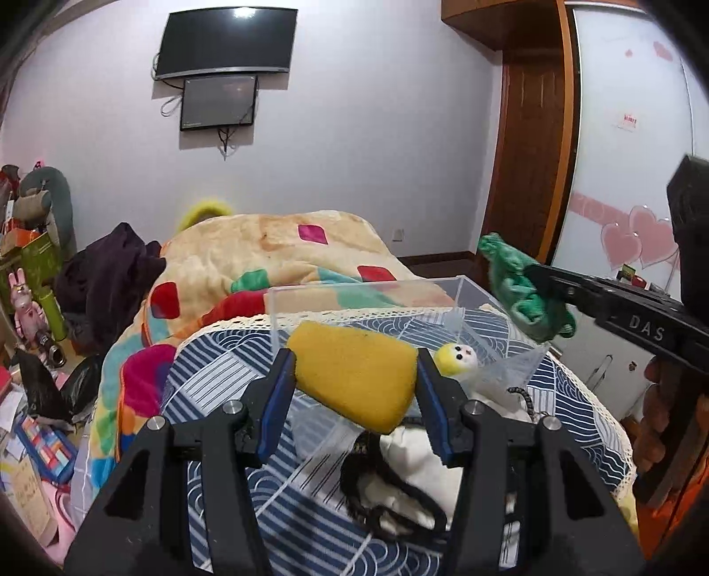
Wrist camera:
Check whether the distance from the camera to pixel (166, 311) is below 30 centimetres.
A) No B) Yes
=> A
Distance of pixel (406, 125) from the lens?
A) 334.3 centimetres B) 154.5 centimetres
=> B
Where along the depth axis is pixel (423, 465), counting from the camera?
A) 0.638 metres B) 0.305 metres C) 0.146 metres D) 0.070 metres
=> C
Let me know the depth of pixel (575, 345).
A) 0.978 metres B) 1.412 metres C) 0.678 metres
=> C
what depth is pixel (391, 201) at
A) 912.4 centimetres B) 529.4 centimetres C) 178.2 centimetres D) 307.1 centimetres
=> C
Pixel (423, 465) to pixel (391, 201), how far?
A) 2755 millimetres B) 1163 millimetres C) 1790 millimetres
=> C
